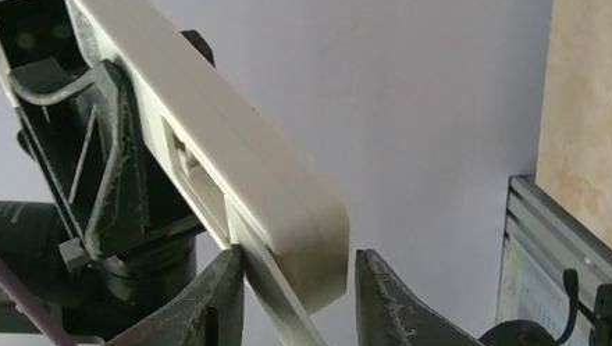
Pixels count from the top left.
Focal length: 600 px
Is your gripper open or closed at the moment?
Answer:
It's open, with a gap between the fingers.
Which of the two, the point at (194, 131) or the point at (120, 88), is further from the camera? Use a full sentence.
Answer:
Measured from the camera, the farther of the point at (194, 131) and the point at (120, 88) is the point at (120, 88).
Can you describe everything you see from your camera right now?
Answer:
A long, off-white, box-like object with rounded edges runs down from the upper left, with its end close to my two dark ridged gripper fingers. Black mechanical parts are at the left, in front of a plain pale grey surface. At the right there is a tan surface, a grey metal frame and some black items near the bottom corner.
